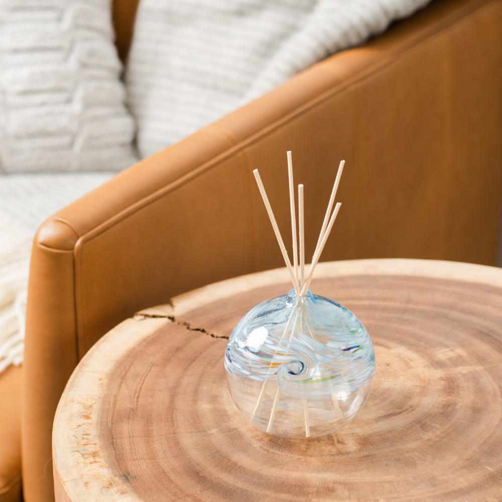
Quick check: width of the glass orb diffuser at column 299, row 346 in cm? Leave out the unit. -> 9.8
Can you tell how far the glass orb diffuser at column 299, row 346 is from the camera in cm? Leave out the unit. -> 57.9
